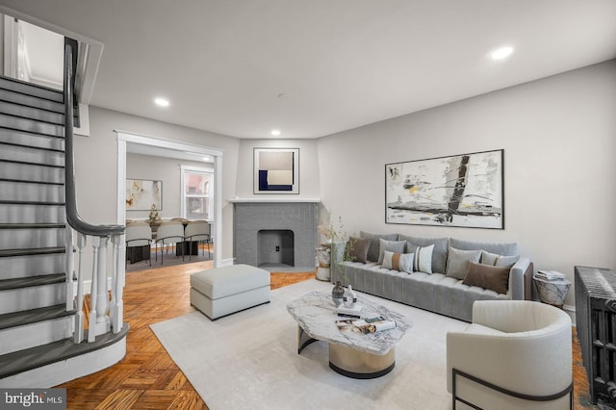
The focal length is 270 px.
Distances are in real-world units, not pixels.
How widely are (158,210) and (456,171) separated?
7.87 metres

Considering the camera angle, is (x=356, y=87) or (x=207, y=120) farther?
(x=207, y=120)

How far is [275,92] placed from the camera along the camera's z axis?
3424mm

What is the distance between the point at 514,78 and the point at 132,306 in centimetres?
534

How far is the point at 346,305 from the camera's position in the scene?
7.75 ft

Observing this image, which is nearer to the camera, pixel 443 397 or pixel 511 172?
pixel 443 397

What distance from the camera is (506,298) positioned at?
2652 millimetres

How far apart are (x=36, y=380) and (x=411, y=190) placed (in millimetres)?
4414

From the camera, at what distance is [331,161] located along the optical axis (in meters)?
5.46

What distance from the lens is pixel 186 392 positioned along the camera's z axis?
1.85 metres

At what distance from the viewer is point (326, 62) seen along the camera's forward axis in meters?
2.69

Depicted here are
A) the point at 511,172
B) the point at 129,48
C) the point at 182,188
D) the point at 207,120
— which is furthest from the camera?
the point at 182,188

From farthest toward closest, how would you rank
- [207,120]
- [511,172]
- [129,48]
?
1. [207,120]
2. [511,172]
3. [129,48]

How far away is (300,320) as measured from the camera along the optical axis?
84.9 inches

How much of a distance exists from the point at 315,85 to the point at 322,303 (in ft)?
8.15

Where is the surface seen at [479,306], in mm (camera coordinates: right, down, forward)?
(1351, 799, 2088)

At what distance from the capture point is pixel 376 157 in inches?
184

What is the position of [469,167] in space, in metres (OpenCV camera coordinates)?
(2.17, -0.50, 3.57)

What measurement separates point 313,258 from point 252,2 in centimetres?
440

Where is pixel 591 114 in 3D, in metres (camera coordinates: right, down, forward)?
(2.94, -0.94, 2.75)

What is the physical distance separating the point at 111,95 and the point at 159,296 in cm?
278

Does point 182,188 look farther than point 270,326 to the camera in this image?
Yes

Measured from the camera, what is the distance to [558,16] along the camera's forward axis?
6.68ft
